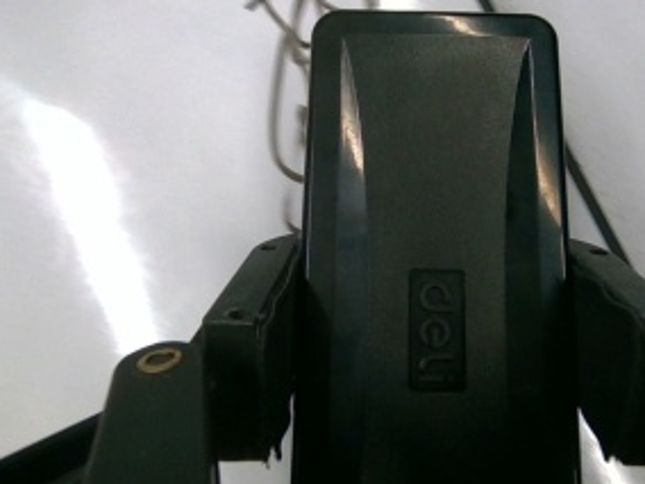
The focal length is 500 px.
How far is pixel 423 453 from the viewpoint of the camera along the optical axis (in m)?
0.072

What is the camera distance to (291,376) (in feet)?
0.254

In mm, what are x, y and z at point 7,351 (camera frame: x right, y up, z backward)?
(-69, -24, -118)

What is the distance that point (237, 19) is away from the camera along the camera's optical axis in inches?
5.09

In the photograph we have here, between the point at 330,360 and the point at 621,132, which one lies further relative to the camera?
the point at 621,132

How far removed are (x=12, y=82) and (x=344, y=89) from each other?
93mm

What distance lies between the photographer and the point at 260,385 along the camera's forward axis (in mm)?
64

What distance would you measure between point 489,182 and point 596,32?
8.9cm

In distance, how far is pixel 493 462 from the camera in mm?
71

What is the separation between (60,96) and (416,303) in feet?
0.344

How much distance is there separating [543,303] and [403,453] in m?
0.031

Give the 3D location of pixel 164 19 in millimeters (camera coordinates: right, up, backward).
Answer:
(-40, 57, -130)

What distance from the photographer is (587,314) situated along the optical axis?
2.77 inches

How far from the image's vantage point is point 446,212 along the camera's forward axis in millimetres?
76

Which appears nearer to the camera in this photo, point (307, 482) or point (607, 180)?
point (307, 482)

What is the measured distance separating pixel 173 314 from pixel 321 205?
0.055 meters

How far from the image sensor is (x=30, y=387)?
116 mm

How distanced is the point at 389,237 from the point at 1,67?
0.112m

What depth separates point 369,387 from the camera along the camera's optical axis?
7.4cm

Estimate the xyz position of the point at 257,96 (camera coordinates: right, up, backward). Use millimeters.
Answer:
(-16, 36, -126)

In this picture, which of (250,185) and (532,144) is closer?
(532,144)
